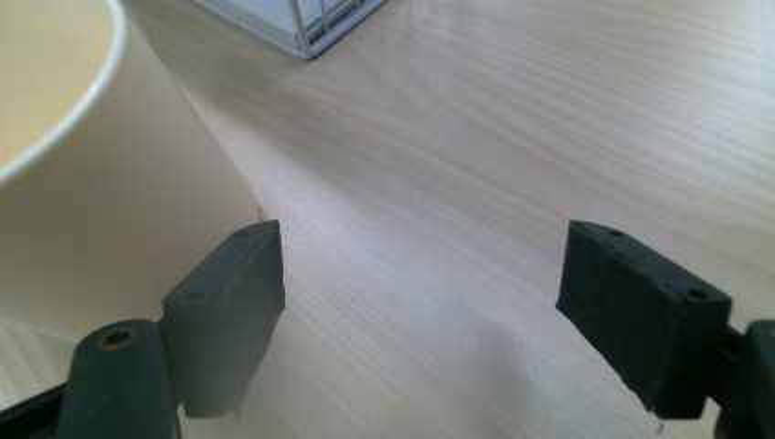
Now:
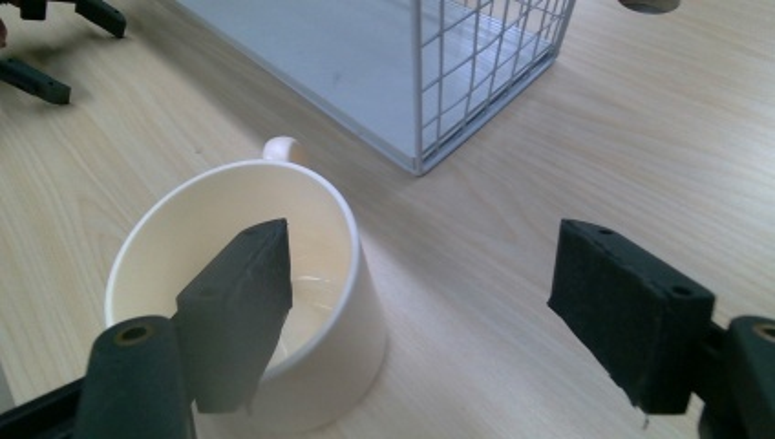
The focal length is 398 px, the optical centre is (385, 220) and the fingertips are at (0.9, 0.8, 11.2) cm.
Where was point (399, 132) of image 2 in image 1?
[280, 10]
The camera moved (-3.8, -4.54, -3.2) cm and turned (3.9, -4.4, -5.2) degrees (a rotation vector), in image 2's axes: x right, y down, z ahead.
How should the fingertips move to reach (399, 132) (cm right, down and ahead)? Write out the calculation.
Match in image 1: (280, 10)
Lens distortion: small
With the camera's turn undone = (280, 10) rotated by (-3.9, 4.4, 5.2) degrees = (332, 39)
Shift in y = 39 - 132 = -93 px
Pixels from centre = 39 - 220 = -181 px
Depth = (focal length * move down - pixels from centre * move ahead) / shift = (398 * (-4.54) - (-181) * (-3.2)) / (-93) = (-1806.92 - 579.2) / (-93) = -2386.12 / (-93) = 25.7 cm
Right of the camera = (x - centre x) * depth / focal length = (399 - 385) * 25.7 / 398 = 0.9 cm
Down from the camera = (y - centre y) * depth / focal length = (132 - 220) * 25.7 / 398 = -5.7 cm
From the fingertips = (right, down, depth) - fingertips = (0.9, -5.7, 25.7) - (0.9, 0.8, 11.2) = (0.0, -6.5, 14.5) cm
Between the fingers? no
